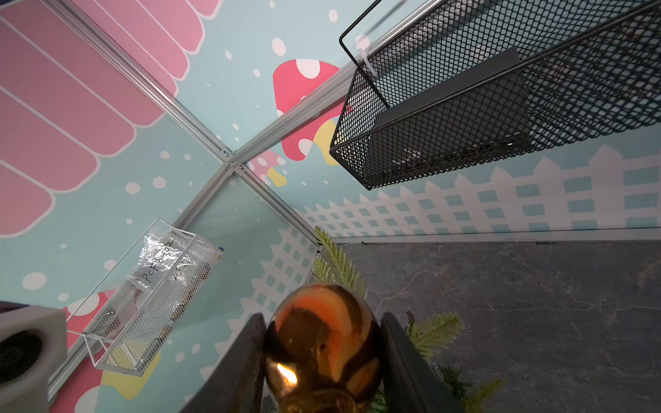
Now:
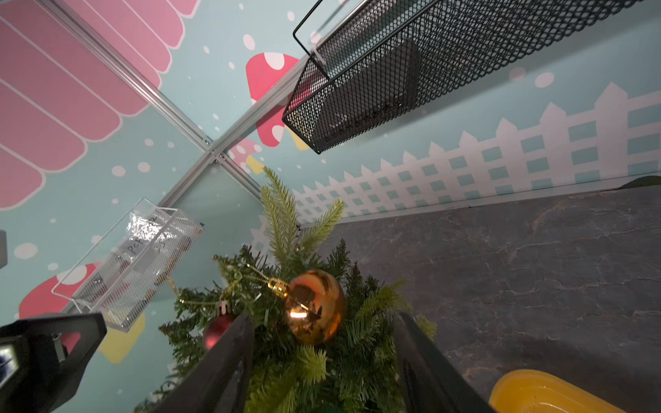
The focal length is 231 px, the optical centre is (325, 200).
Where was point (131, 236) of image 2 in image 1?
[146, 263]
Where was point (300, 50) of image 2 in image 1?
[344, 58]
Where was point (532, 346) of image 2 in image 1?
out of view
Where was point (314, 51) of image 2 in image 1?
[364, 59]
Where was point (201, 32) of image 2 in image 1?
[223, 35]
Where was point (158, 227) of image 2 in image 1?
[175, 253]
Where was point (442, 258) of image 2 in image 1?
[505, 306]
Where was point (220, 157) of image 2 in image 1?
[240, 168]
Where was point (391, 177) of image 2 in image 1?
[436, 200]
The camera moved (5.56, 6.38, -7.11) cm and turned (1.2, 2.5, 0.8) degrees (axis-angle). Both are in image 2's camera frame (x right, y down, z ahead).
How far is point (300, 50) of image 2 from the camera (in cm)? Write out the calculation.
Same point in image 1: (344, 58)
Lens distortion: small, but non-square pixels can throw off triangulation
Depth ≈ 45.5 cm
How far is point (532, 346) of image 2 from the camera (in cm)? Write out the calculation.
Same point in image 1: out of view, so can't triangulate
Depth ≈ 32.3 cm
